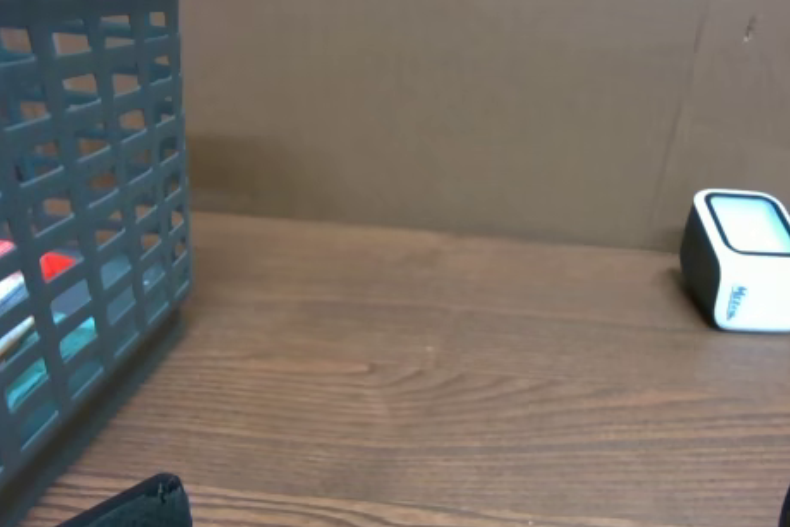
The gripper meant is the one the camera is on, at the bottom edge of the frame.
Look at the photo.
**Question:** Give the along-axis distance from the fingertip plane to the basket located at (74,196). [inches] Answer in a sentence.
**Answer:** The forward offset of the basket located at (74,196) from the gripper's fingertips along the tool axis is 7.6 inches.

